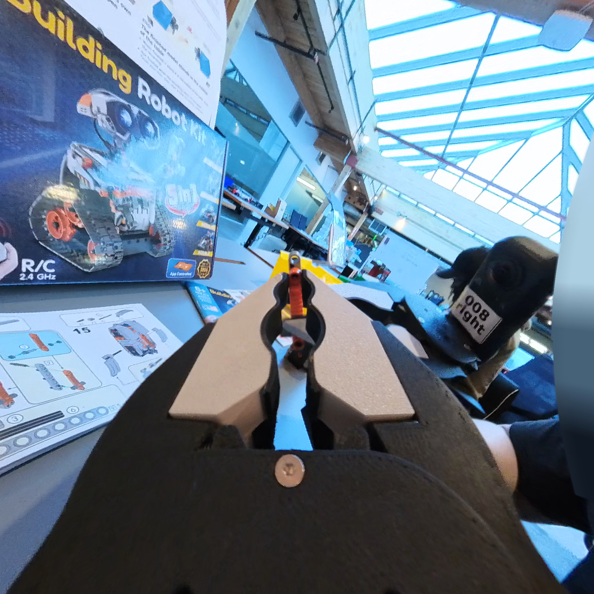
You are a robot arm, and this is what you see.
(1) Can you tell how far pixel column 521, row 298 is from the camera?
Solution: 16.6 centimetres from the camera.
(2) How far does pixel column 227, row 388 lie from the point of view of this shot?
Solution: 7.1 centimetres or so.
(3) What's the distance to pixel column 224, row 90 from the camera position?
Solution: 443.4 centimetres, roughly.
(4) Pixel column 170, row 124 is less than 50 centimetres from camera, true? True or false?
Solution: true
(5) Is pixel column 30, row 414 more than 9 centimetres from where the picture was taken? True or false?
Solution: true
